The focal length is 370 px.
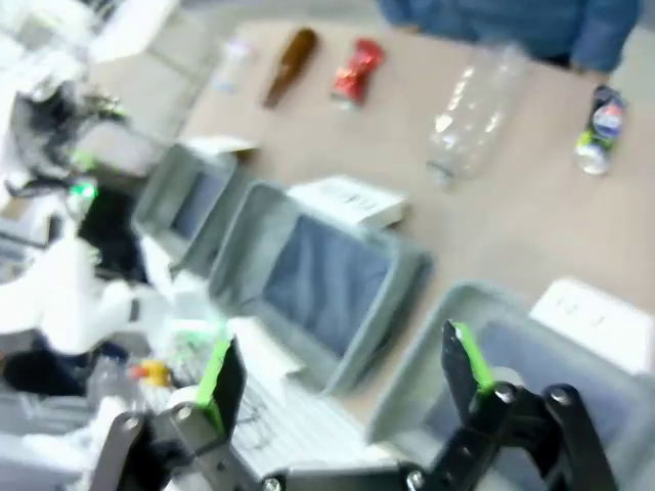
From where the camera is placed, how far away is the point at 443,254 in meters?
0.473

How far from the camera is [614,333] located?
0.272 meters

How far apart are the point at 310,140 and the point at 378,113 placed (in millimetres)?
135

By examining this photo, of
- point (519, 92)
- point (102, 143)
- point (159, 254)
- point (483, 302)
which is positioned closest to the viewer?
point (483, 302)

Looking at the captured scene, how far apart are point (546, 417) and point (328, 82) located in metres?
0.684

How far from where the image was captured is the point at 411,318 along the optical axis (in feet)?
1.566

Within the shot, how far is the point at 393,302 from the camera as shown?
0.429m

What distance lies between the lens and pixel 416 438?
0.411m

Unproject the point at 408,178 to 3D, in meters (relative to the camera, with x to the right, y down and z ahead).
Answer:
(0.118, -0.107, 0.526)

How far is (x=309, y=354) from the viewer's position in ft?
1.728

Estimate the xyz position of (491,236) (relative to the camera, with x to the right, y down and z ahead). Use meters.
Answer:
(0.208, -0.019, 0.442)

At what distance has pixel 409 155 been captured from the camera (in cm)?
53.3

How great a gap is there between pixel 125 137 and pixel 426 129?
77.67 inches

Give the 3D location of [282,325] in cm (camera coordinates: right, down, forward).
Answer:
(-6.9, 11.5, 56.9)

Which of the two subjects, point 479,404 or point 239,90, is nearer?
point 479,404

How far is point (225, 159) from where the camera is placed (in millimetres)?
621

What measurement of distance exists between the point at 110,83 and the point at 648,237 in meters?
2.056

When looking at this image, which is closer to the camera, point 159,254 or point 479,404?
point 479,404

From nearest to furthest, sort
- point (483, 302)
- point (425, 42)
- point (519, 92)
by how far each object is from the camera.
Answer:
point (483, 302)
point (519, 92)
point (425, 42)

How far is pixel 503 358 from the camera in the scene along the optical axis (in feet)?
1.299

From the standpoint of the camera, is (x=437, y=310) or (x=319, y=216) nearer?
(x=437, y=310)

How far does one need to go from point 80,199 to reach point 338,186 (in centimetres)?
152.4

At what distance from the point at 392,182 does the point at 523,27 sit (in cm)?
33.3
